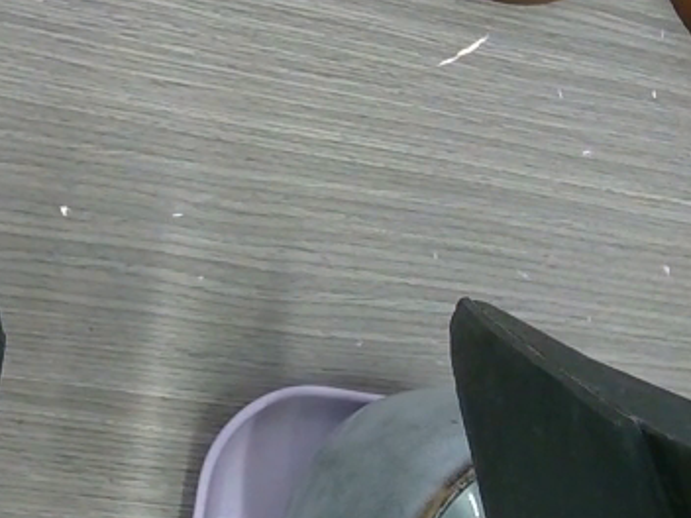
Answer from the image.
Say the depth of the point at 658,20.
approximately 32.9 cm

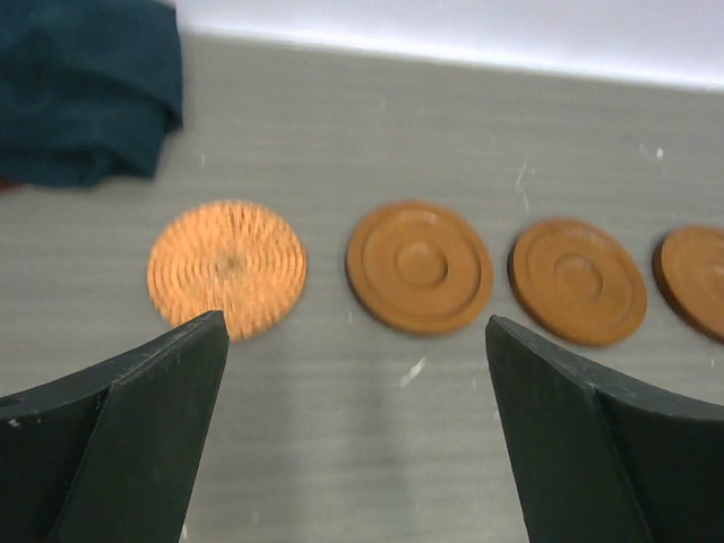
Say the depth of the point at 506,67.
approximately 46.9 cm

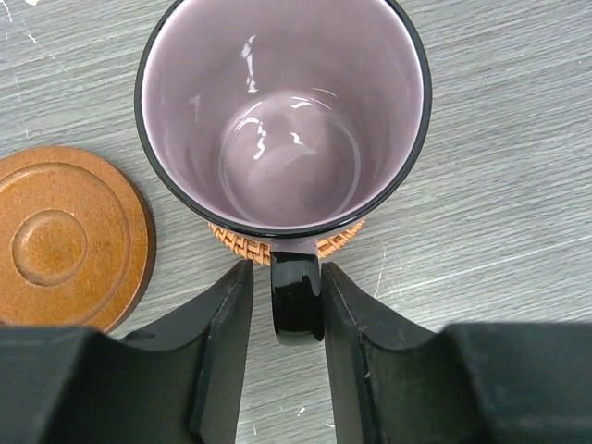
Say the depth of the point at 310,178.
approximately 17.2 cm

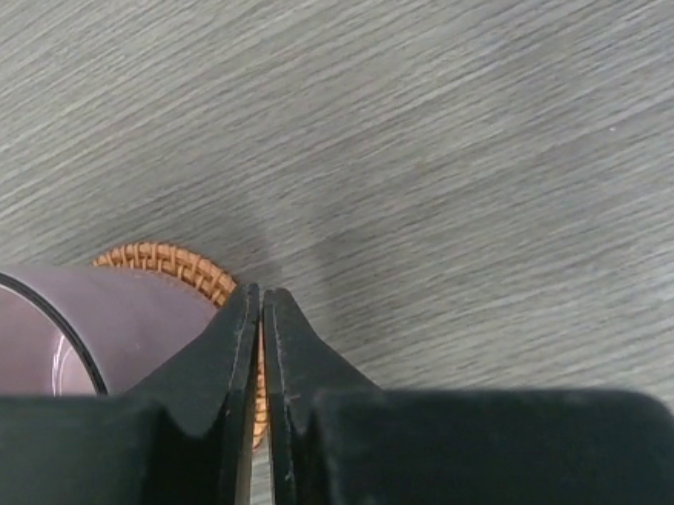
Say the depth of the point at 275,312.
approximately 12.0 cm

